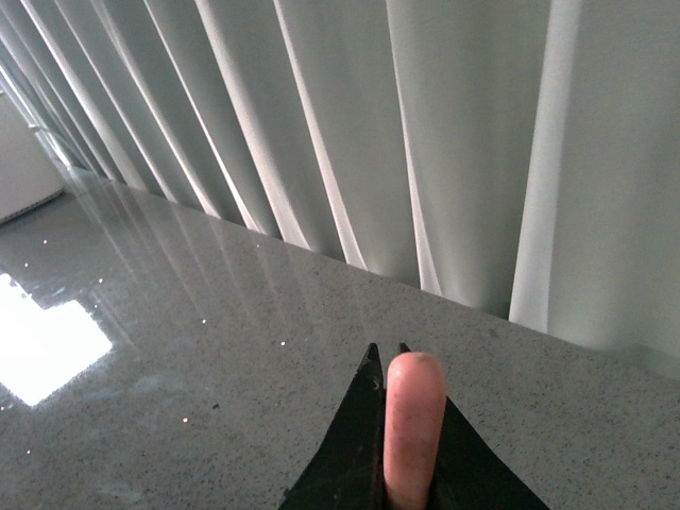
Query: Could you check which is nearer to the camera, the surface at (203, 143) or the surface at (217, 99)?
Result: the surface at (217, 99)
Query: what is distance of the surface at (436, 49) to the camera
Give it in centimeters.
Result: 34.6 cm
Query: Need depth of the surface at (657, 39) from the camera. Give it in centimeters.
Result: 25.3 cm
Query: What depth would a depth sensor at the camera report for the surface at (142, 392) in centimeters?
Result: 52.7 cm
